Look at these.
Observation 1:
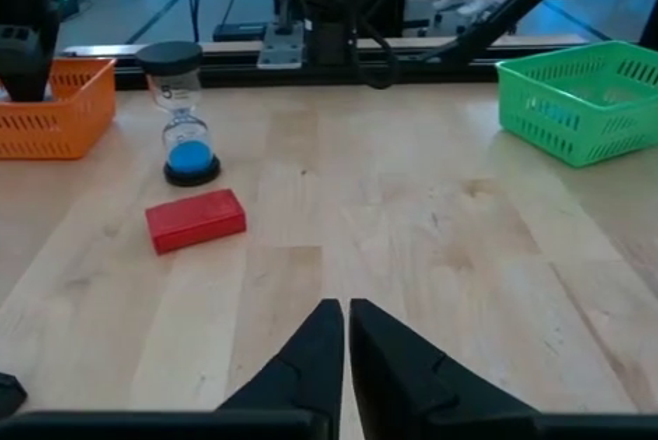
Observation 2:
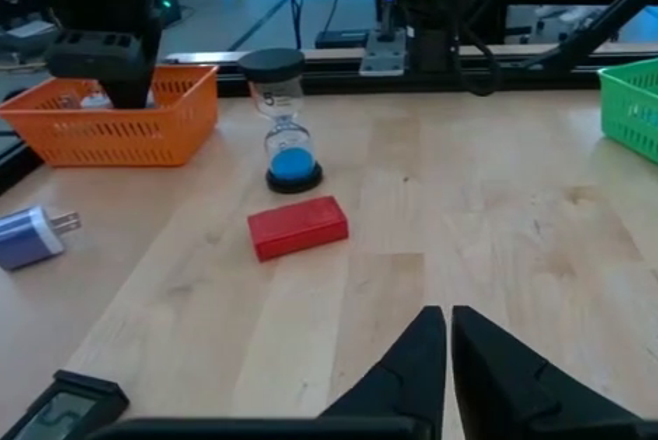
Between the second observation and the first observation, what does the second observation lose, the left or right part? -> right
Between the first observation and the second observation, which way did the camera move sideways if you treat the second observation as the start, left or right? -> right
